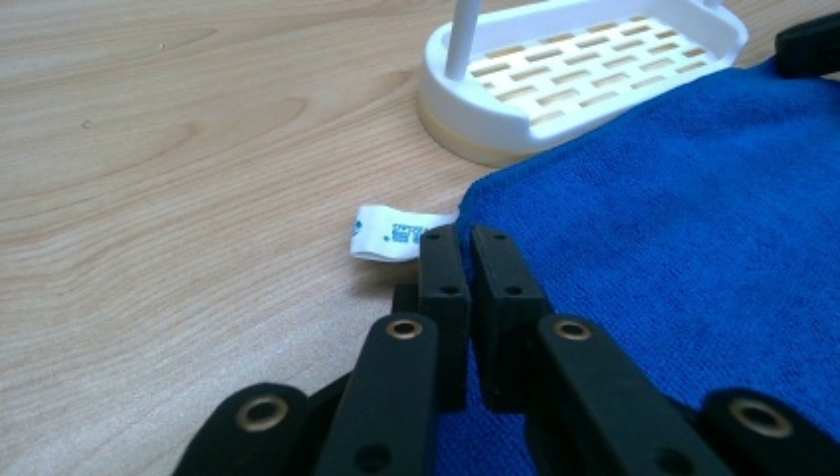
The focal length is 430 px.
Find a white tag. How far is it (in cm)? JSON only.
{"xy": [389, 231], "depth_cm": 12.9}
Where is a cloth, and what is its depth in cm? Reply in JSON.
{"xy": [668, 219], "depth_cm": 15.6}
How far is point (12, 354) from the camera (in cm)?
10.8
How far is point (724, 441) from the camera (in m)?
0.05
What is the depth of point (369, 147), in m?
0.17
